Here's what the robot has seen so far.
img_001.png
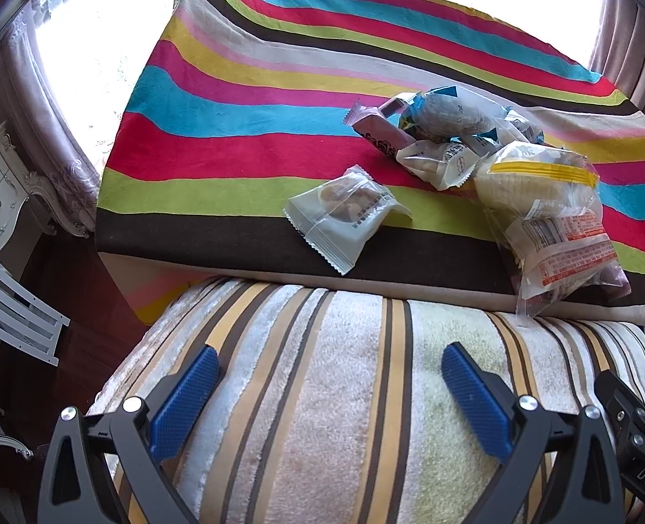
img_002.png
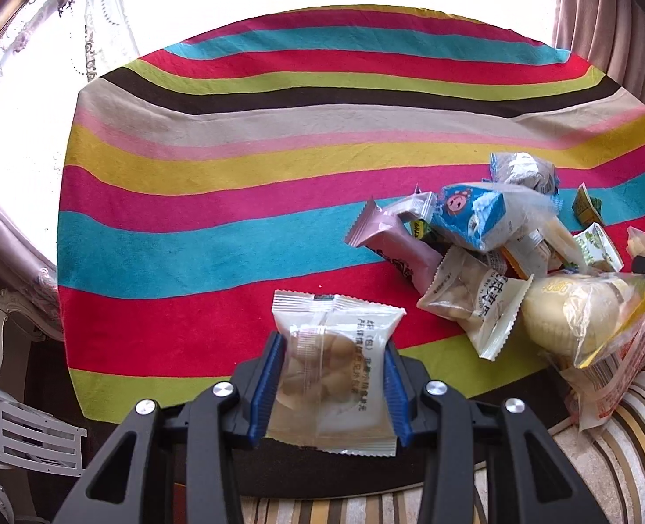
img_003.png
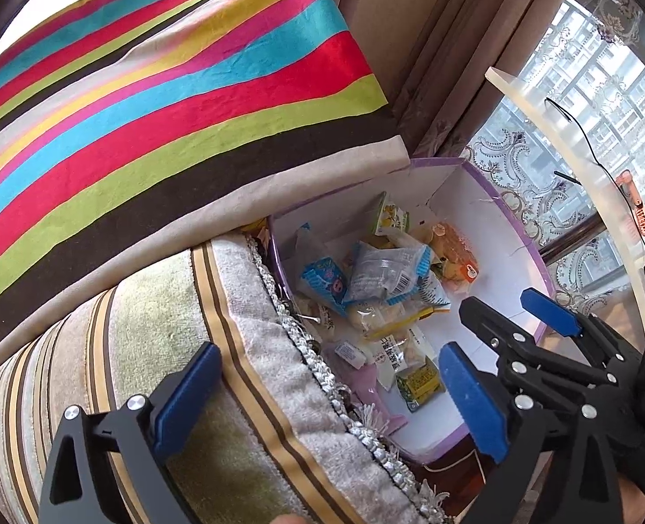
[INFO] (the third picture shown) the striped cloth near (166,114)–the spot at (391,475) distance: 339 mm
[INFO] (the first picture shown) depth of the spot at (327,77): 313 mm
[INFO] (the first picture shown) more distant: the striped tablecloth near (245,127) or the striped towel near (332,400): The striped tablecloth
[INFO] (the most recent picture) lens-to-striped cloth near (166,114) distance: 210 mm
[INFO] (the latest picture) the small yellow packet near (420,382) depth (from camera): 263 mm
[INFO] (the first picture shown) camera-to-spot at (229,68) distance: 293 mm
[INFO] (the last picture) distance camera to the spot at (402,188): 334 mm
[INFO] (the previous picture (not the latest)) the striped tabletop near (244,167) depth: 266 mm
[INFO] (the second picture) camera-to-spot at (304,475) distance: 123 mm
